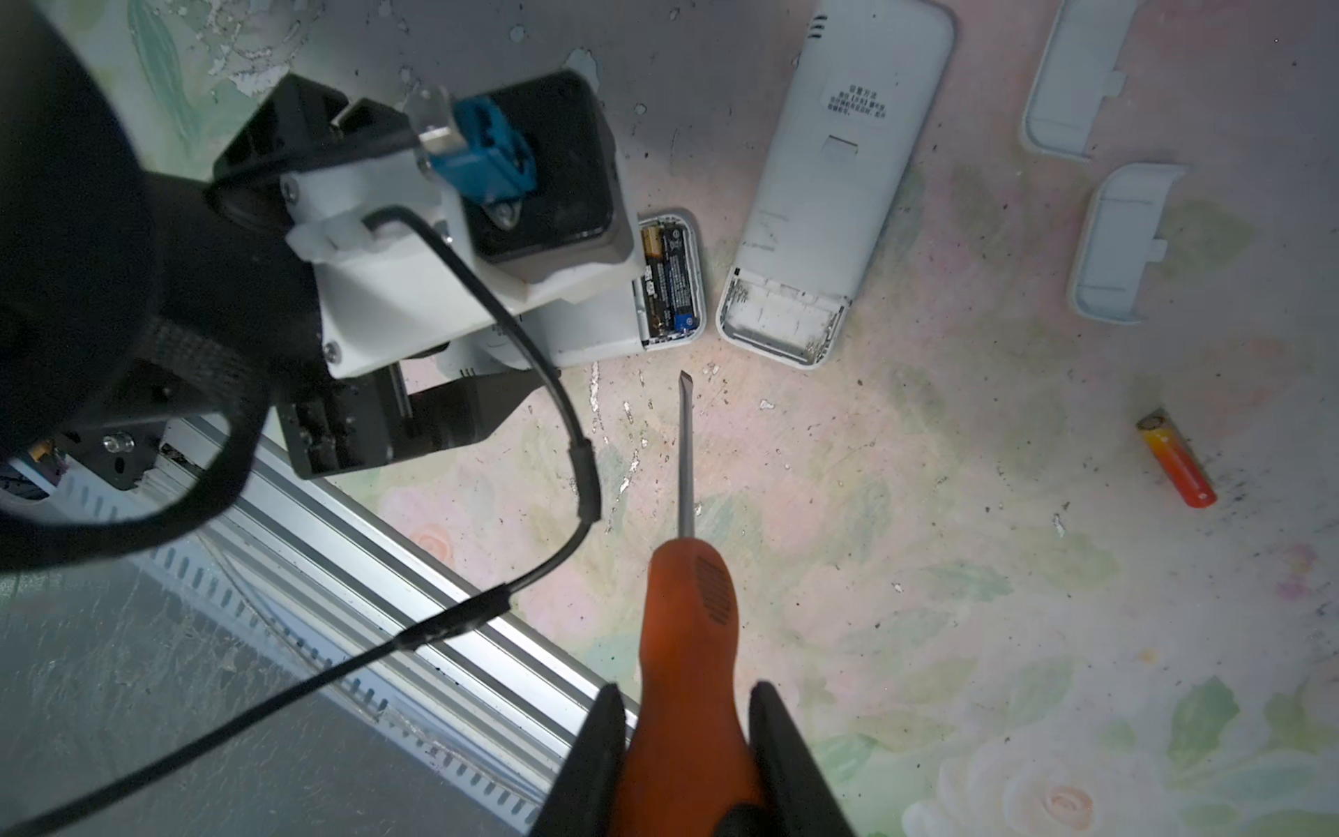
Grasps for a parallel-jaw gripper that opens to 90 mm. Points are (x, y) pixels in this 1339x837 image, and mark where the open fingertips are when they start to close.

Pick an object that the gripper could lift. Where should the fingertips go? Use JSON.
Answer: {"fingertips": [[1095, 341], [1126, 146]]}

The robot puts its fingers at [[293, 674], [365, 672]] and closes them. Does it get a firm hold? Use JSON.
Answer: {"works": false, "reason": "slips"}

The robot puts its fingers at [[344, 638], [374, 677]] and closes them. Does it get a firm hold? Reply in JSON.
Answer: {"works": true}

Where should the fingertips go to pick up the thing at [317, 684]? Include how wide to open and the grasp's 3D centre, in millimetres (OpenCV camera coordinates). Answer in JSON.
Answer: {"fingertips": [[324, 650], [351, 688]], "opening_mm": 29, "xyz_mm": [-224, 140, 306]}

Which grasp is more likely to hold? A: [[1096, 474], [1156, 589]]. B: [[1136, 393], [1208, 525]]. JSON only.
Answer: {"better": "B", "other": "misses"}

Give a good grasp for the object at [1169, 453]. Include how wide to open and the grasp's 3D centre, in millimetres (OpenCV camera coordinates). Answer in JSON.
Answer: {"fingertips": [[1131, 396], [1210, 522]], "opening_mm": 70, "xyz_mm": [220, 9, 212]}

